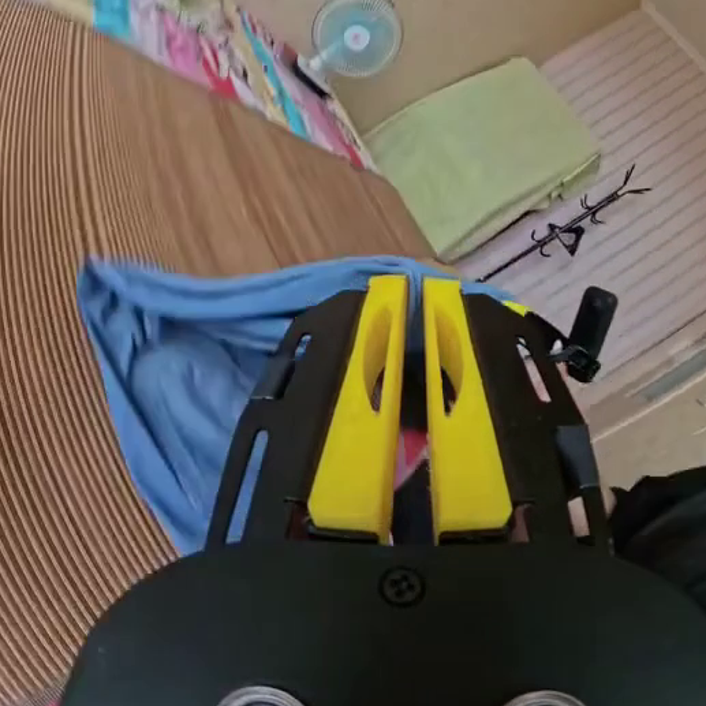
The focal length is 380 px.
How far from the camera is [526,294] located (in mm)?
2513

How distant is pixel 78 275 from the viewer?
1.075ft

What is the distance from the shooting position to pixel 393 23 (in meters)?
1.125

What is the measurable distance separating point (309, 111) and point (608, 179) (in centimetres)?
217.2

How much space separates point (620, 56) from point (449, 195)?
1.852 metres

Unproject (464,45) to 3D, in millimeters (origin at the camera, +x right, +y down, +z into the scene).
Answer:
(611, -1822, 1751)

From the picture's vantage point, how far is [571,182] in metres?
2.017

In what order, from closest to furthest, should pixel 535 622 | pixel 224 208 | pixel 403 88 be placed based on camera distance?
pixel 535 622 < pixel 224 208 < pixel 403 88

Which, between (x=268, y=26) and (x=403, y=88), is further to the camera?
(x=403, y=88)

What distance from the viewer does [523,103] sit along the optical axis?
6.311 feet

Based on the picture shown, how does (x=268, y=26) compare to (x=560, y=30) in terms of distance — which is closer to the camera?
(x=268, y=26)

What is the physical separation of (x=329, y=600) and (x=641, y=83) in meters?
3.333

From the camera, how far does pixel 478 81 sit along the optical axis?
6.537 feet

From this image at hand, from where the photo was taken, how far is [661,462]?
1.152 metres

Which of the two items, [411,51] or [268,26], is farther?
[411,51]

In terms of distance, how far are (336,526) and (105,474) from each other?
291mm

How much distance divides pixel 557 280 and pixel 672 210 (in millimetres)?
1015

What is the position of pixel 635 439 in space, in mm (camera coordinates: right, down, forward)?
(1287, 457, 1477)

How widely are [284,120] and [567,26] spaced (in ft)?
7.920

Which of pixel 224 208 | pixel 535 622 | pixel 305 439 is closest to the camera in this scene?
pixel 535 622

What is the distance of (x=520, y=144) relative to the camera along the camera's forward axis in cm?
197.1

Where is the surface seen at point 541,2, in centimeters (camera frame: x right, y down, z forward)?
(106.8, -210.3, 149.0)

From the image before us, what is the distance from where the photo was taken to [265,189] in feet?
2.354
